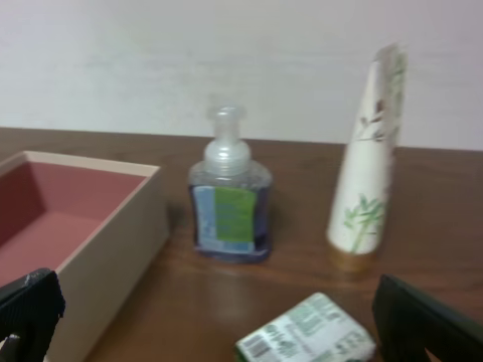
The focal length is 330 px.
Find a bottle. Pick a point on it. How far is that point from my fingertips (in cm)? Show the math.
Where the fingertips would meet: pixel (211, 299), depth ≈ 9.5 cm
Bottle: pixel (229, 180), depth ≈ 29.5 cm
Ahead = object depth − fingertip depth = 29.5 − 9.5 = 20.0 cm
Right of the fingertips ≈ 1.6 cm
Down from the fingertips ≈ -3.4 cm
Distance = √(ahead² + right² + down²) = √(20.0² + 1.6² + (-3.4)²) = 20.3 cm
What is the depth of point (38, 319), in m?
0.086
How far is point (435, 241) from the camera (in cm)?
35.9
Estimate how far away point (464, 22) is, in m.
0.457
